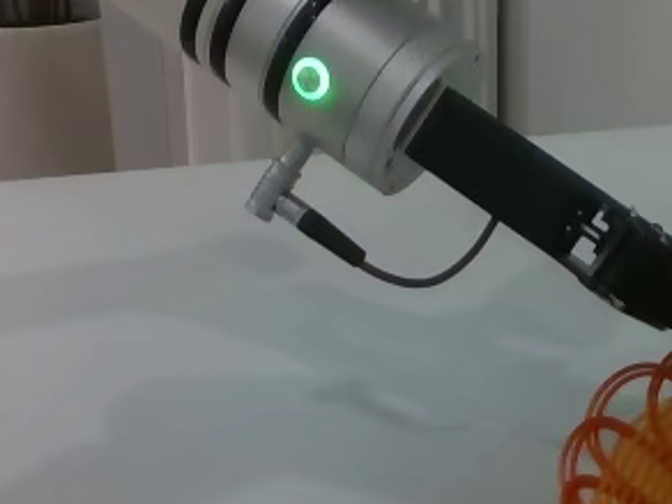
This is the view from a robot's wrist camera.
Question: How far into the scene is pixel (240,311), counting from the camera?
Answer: 59.3 cm

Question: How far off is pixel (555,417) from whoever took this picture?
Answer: 49.1 cm

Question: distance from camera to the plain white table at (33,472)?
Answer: 47.3 cm

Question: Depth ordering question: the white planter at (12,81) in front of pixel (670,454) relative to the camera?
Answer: no

